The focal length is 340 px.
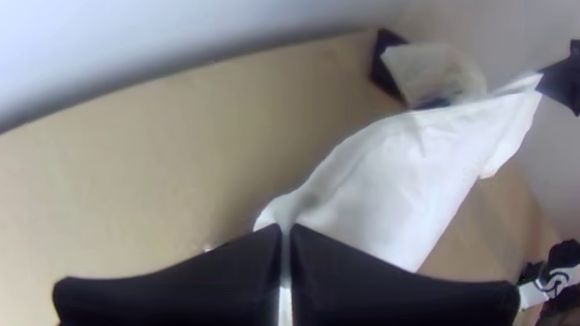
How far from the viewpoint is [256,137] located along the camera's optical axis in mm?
487

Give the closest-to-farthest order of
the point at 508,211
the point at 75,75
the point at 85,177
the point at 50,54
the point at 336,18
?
the point at 85,177, the point at 50,54, the point at 75,75, the point at 508,211, the point at 336,18

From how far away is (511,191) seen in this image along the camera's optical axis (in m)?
0.65

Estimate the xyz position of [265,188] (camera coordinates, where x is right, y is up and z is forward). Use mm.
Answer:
(-33, -35, 449)

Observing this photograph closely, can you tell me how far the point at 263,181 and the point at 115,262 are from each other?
220mm

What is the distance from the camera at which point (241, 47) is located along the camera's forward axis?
2.341 ft

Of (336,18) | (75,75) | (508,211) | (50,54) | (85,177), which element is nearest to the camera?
(85,177)

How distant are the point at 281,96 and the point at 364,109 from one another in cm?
16.2

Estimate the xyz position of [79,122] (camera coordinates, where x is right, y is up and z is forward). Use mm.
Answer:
(-292, 52, 395)

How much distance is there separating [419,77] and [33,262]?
2.347 feet

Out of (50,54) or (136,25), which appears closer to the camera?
(50,54)

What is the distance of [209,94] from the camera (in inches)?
19.65

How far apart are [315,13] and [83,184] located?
0.66 m

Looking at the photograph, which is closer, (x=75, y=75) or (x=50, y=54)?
(x=50, y=54)

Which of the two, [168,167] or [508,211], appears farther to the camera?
[508,211]

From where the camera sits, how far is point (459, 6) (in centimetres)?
104.4

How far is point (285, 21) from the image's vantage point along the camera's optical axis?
2.403 feet

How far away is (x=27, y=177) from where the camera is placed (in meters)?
0.33

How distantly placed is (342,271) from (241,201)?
0.37m

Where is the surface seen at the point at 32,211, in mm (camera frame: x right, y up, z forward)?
(-310, -63, 314)

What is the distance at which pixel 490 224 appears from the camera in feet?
1.88

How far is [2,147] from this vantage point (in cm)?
32.9

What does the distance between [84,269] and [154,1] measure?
1.378ft
